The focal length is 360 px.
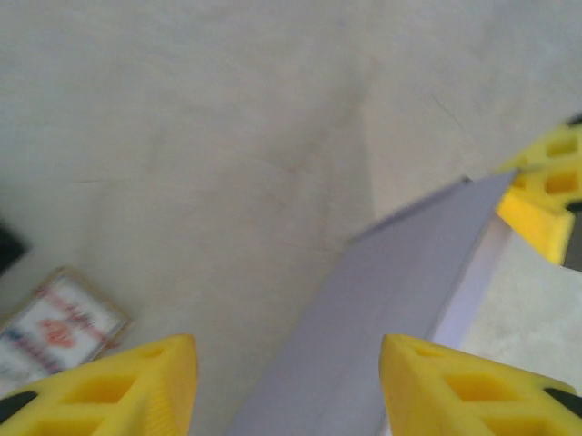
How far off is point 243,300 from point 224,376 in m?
0.053

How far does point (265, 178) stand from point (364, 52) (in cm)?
17.2

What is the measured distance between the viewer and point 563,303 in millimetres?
314

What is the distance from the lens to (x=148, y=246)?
0.258 metres

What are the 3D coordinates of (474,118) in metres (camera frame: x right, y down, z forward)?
(0.188, -0.101, 0.354)

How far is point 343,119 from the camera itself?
0.322 meters

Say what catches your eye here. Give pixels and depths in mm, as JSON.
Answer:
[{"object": "paper box", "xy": [391, 291], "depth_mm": 166}]

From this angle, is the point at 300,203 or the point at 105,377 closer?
the point at 105,377

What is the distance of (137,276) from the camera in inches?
9.88

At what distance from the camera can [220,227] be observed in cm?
27.3

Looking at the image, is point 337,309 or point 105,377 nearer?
point 105,377

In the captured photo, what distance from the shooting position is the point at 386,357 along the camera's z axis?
88 mm

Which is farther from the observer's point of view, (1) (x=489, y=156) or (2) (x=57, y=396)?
(1) (x=489, y=156)

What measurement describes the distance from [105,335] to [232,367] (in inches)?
3.36

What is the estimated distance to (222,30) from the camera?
32.4 centimetres

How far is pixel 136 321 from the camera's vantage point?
24.3 centimetres

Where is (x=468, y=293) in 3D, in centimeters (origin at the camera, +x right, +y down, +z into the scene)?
(7.7, 3.1, 14.9)

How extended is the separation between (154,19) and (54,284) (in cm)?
23.8
